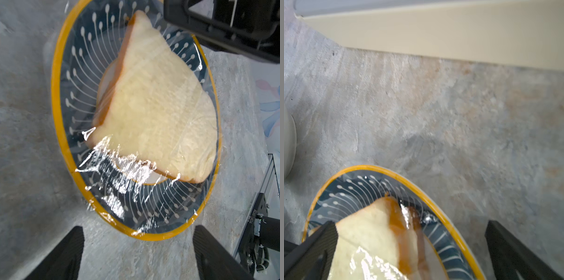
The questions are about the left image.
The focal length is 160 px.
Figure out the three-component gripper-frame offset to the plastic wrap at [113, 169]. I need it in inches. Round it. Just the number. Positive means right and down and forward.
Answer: [-1, -1, +1]
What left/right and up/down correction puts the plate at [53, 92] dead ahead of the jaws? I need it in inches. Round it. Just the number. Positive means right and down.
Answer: [-2, -3]
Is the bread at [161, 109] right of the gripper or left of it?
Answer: right
